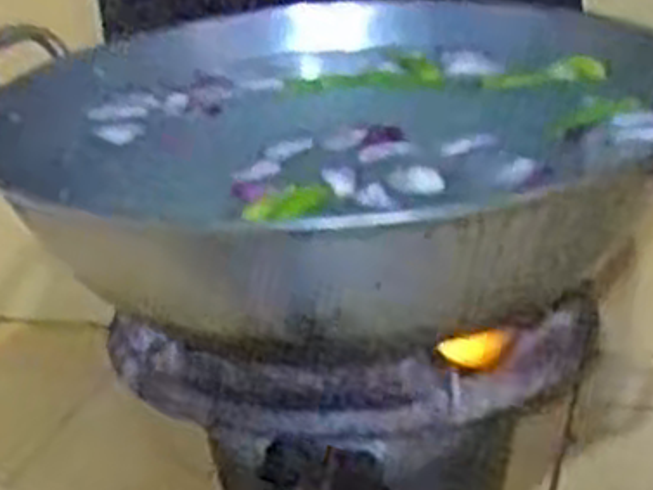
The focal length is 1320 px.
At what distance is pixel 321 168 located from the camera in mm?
751

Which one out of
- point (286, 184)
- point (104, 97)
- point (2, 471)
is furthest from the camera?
point (2, 471)

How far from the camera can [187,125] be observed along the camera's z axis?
88.3cm

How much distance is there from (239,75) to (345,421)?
311 millimetres

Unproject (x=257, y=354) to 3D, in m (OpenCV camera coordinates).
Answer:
(-0.041, 0.064, 0.774)

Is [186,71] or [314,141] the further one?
[186,71]

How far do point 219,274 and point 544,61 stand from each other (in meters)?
0.337

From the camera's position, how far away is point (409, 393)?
74.5 cm

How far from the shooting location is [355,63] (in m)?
0.930

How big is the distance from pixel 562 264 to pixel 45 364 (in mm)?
546

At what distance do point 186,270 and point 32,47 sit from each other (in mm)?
217

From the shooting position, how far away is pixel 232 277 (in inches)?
30.43

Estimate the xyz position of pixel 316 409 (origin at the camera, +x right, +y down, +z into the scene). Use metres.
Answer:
(-0.006, 0.096, 0.763)

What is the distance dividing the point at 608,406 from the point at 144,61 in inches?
17.19

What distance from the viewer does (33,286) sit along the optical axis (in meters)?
1.264

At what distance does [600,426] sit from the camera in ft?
3.267

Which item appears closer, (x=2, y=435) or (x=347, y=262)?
(x=347, y=262)

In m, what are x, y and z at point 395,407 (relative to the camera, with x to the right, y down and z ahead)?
(0.039, 0.093, 0.746)

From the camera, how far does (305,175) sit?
74.5cm

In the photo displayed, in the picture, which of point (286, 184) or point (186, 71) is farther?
point (186, 71)

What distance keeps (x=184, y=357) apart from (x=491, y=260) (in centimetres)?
22.0

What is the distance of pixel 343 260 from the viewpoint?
2.442 ft

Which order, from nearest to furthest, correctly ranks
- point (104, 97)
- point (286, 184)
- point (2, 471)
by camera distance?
point (286, 184), point (104, 97), point (2, 471)
